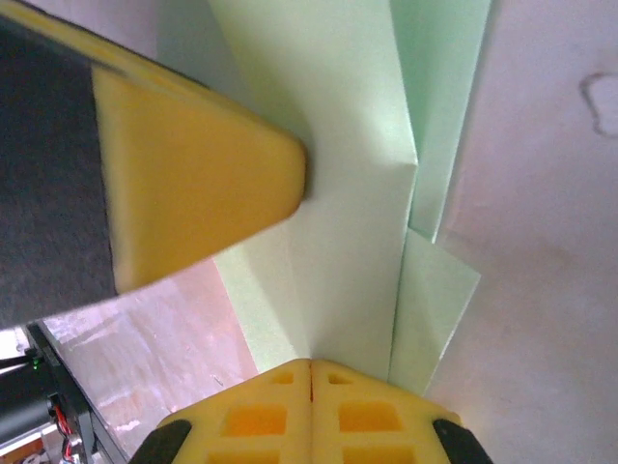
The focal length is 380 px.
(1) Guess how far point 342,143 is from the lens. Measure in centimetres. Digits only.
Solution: 7.3
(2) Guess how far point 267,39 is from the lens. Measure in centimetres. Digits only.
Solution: 8.1
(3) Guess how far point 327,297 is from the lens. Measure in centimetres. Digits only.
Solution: 8.5
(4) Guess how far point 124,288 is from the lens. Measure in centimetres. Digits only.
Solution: 6.2
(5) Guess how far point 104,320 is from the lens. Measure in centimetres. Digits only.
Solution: 22.4
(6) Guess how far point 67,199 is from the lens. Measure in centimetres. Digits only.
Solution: 5.5
